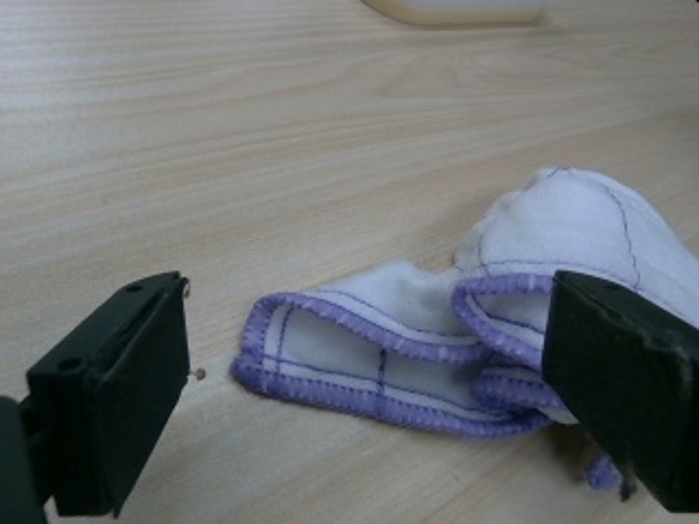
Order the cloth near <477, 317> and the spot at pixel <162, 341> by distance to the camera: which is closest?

The spot at pixel <162, 341> is closer.

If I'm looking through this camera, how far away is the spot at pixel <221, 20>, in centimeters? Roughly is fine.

Close to 23 cm.

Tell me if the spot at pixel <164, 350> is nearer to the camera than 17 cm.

yes

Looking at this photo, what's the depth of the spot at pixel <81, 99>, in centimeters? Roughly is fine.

Looks like 16 cm.

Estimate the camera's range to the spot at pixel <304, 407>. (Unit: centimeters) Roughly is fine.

I'd estimate 13 cm.

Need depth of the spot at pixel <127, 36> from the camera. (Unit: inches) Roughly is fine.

Roughly 8 in from the viewpoint.

